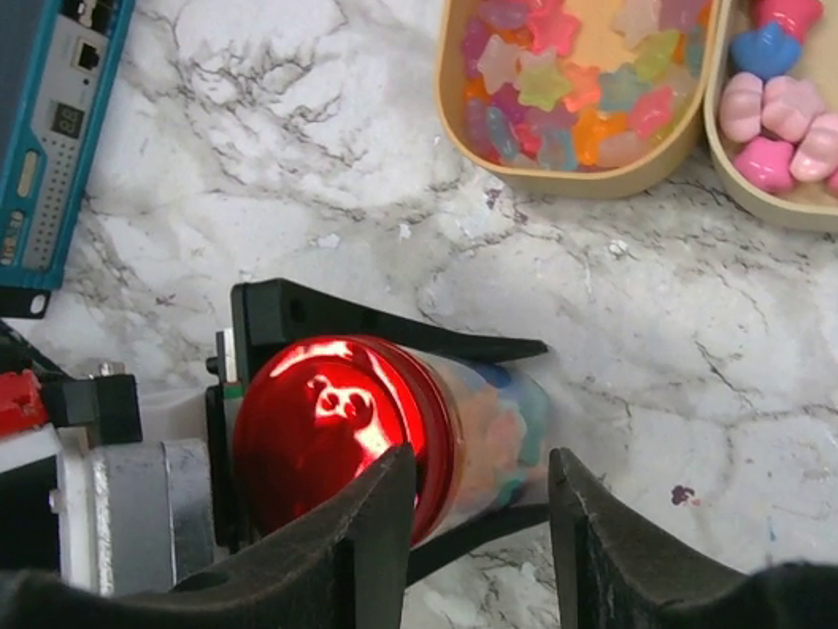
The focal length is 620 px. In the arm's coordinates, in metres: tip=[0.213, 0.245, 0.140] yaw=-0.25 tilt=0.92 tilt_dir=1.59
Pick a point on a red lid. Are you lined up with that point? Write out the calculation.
Red lid: at (334, 401)
Spot straight below the gripper: (591, 427)
Offset right in the image ≈ -0.042 m
Offset up in the image ≈ 0.015 m
Image right, in the arm's axes = (cos(yaw), sin(yaw)) = (cos(-0.25), sin(-0.25)) = (0.969, -0.247)
Image up, in the arm's axes = (-sin(yaw), cos(yaw)) = (0.247, 0.969)
Move = offset right × image right + offset up × image up = -0.042 × (0.969, -0.247) + 0.015 × (0.247, 0.969) = (-0.037, 0.025) m
Target = tip + move = (0.213, 0.245) + (-0.037, 0.025) = (0.176, 0.270) m
Distance to move = √((-0.037)² + 0.025²) = 0.045 m
Lined up (within 0.02 m)? 0.045 ≥ 0.02, so no
